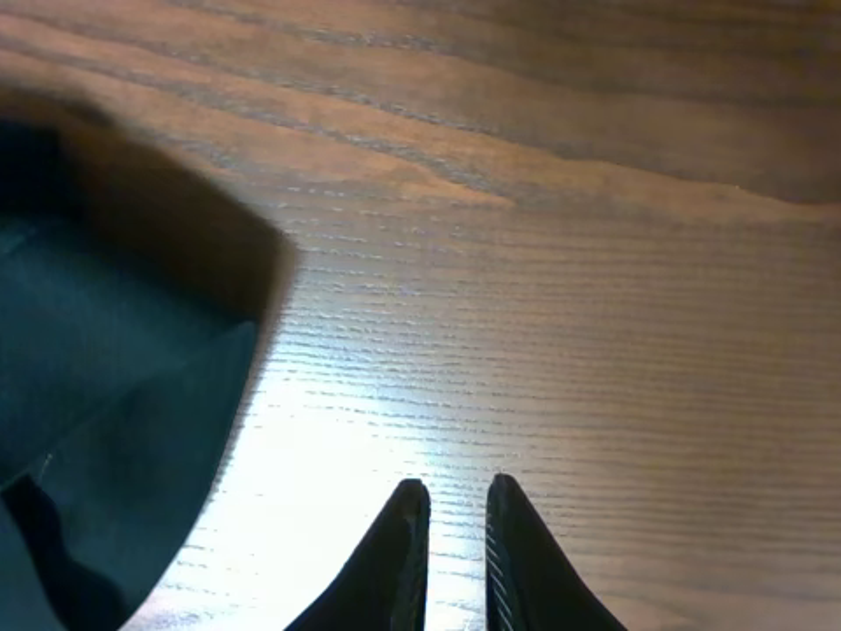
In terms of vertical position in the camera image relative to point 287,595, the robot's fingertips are further up.
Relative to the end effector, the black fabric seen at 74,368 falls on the left.
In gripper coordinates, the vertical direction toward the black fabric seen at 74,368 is down.
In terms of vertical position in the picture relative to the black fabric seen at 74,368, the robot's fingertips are further down.
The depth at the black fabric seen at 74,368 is 18.8cm.
